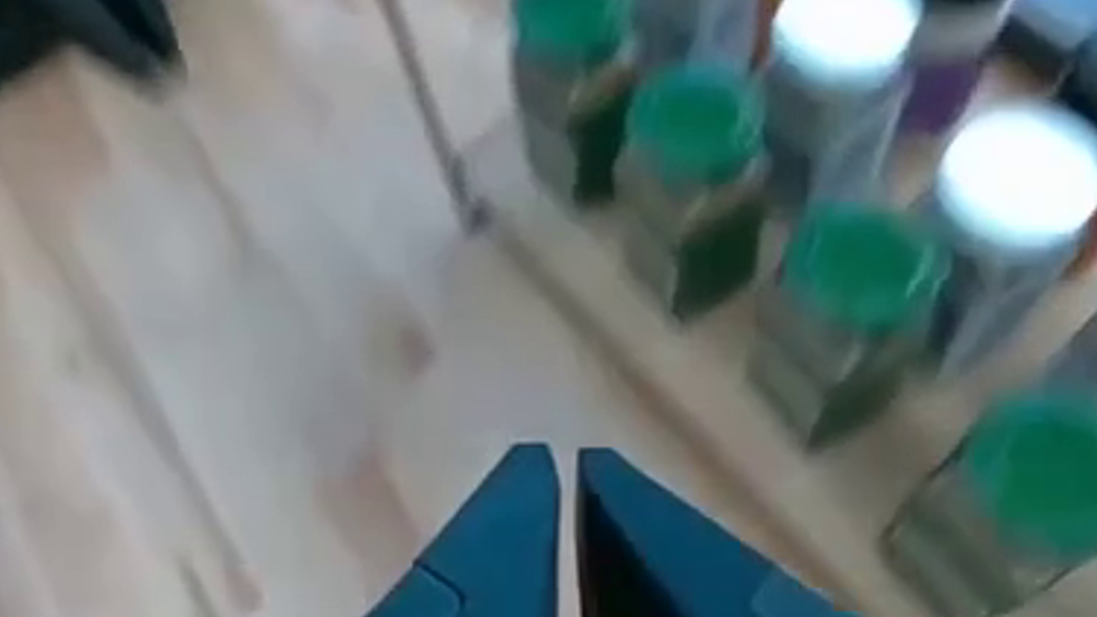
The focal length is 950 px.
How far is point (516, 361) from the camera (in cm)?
45.3
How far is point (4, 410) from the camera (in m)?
0.495
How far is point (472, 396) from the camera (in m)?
0.448
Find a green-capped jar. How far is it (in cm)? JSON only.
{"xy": [688, 171], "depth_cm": 31.0}
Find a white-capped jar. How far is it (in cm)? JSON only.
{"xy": [1028, 162], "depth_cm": 28.3}
